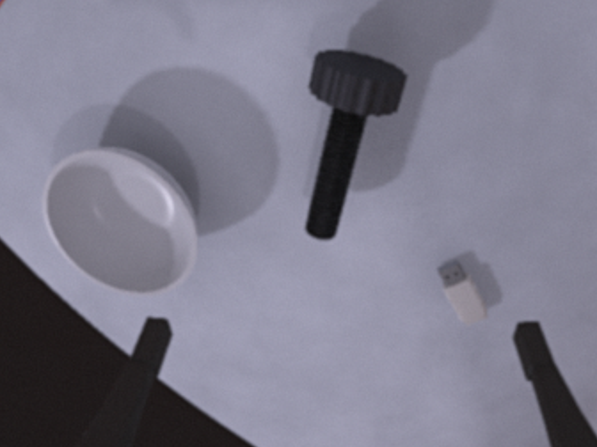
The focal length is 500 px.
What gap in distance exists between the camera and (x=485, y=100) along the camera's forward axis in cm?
21.2

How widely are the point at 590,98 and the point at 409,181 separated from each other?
9.9cm

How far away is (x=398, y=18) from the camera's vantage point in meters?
0.197

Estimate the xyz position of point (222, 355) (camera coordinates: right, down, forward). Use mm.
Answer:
(-52, 90, 330)

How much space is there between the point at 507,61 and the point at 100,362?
2.055 ft

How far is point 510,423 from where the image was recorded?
347 millimetres

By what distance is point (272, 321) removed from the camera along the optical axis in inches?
12.03

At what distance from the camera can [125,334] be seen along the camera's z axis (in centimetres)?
33.3

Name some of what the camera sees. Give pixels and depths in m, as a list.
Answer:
- bowl (121, 220): 0.271 m
- bolt (356, 93): 0.181 m
- USB stick (462, 293): 0.266 m

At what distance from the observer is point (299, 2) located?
19.9cm

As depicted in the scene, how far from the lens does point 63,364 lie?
58.5 centimetres

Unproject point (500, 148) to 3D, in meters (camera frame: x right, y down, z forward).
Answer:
(0.096, -0.036, 0.224)

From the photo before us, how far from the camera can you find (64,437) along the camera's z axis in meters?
0.531

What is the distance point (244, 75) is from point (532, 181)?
15.1 centimetres
